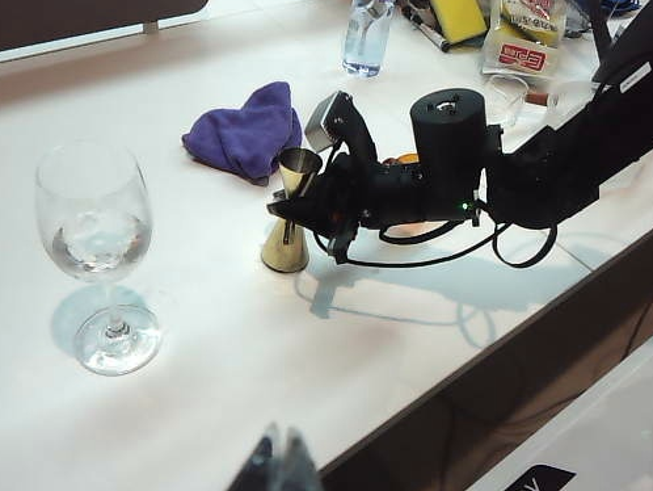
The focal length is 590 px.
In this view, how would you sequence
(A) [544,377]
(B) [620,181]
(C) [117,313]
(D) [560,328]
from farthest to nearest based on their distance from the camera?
(D) [560,328] > (A) [544,377] > (B) [620,181] > (C) [117,313]

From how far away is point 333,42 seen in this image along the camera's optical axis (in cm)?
98.8

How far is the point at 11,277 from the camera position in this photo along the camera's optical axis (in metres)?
0.590

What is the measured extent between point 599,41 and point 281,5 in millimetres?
550

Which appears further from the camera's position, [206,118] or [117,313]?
[206,118]

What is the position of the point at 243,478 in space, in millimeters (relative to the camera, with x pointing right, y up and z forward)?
(-66, -185, 485)

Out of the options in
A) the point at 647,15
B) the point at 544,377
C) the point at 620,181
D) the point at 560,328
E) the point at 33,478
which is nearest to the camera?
the point at 33,478

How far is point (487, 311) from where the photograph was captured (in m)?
0.630

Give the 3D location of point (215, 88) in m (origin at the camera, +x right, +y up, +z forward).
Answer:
(-0.160, 0.226, 0.854)

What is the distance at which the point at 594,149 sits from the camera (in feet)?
1.495

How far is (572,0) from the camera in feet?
3.628

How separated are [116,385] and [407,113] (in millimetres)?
557

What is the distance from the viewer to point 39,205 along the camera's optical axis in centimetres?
41.0

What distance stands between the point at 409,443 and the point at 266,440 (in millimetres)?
838

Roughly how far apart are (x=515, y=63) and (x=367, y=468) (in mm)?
825

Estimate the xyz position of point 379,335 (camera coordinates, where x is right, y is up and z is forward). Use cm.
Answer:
(5.3, -8.9, 59.4)

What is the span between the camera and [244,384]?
541 mm

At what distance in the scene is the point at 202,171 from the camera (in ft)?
2.391

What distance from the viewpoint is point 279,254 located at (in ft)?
2.050

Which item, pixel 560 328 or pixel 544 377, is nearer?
pixel 544 377

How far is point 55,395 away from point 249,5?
0.763m

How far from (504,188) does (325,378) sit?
23.4cm

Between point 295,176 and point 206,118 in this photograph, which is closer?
point 295,176
